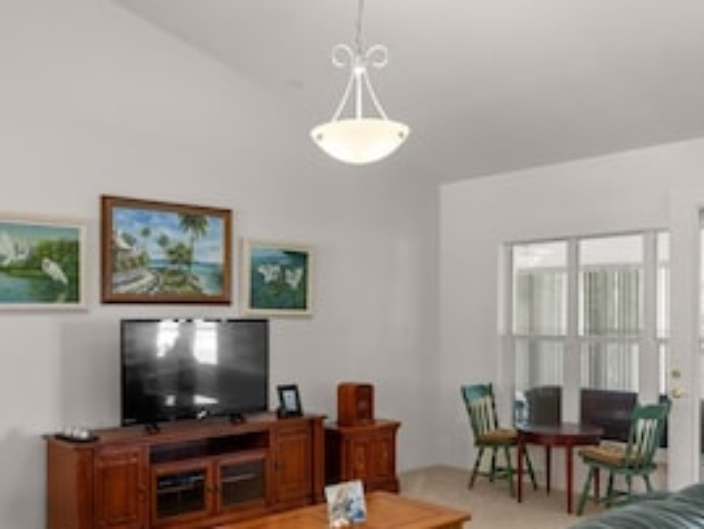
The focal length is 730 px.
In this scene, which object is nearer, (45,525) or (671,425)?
(45,525)

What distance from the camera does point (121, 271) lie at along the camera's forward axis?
4807 millimetres

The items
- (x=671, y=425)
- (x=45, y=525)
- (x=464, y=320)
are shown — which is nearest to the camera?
(x=45, y=525)

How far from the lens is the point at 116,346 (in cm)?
476

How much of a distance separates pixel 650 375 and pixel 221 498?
10.9 feet

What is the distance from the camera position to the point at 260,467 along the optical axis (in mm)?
4931

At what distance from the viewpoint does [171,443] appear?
176 inches

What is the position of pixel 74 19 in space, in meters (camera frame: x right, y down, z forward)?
(-1.79, -1.55, 4.73)

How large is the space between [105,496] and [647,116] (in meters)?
4.30

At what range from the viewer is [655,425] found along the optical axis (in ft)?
16.6

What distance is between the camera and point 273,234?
571 cm

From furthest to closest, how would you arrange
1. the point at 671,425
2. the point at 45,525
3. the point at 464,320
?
1. the point at 464,320
2. the point at 671,425
3. the point at 45,525

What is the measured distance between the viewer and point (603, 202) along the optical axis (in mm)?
5903

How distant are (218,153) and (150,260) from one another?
985mm

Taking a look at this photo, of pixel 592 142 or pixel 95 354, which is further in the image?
pixel 592 142

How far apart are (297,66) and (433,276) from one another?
102 inches

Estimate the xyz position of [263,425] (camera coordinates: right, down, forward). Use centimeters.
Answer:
(-62, 112, 496)

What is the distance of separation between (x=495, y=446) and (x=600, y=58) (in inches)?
119

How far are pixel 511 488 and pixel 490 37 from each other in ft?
11.6

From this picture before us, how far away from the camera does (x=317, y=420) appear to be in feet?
17.4

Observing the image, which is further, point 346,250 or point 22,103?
point 346,250

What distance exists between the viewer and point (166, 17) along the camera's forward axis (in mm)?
4995

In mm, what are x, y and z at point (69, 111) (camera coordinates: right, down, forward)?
(-1812, -962, 4666)
